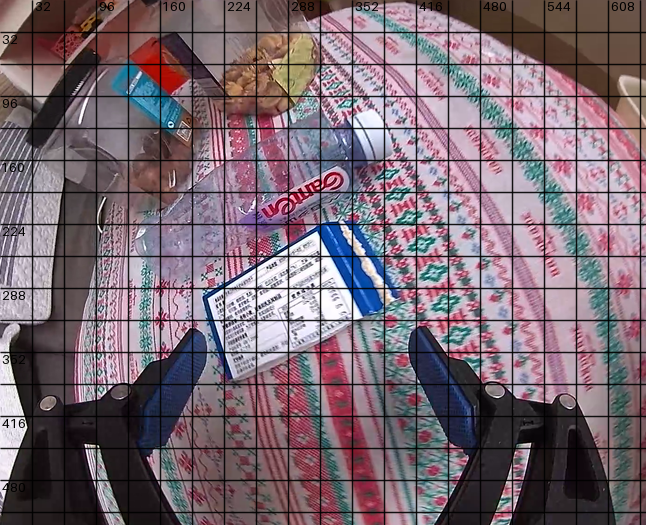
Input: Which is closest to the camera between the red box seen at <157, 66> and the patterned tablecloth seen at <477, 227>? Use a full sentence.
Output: From the camera's viewpoint, the closer of the red box seen at <157, 66> and the patterned tablecloth seen at <477, 227> is the patterned tablecloth.
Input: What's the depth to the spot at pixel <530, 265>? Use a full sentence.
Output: The spot at pixel <530, 265> lies at roughly 12.8 centimetres from the camera.
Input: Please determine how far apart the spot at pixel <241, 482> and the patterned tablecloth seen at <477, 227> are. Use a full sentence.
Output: As the crow flies, the spot at pixel <241, 482> to the patterned tablecloth seen at <477, 227> is 21.1 centimetres.
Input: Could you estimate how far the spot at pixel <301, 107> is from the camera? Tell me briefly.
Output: The depth of the spot at pixel <301, 107> is 21.9 centimetres.
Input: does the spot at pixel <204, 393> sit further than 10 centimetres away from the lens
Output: yes
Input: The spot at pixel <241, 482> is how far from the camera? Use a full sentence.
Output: From the look of it, the spot at pixel <241, 482> is 13.9 centimetres from the camera.
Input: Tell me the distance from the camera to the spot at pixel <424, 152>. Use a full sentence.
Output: The range from the camera to the spot at pixel <424, 152> is 17.1 centimetres.
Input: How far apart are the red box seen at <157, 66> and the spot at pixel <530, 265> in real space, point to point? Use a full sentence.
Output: Measured point to point, the red box seen at <157, 66> and the spot at pixel <530, 265> are 79.0 centimetres apart.
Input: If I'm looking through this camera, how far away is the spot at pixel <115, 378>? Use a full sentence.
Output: The spot at pixel <115, 378> appears at a camera distance of 20.0 centimetres.
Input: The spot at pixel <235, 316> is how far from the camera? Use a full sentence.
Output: Measured from the camera, the spot at pixel <235, 316> is 15.9 centimetres away.
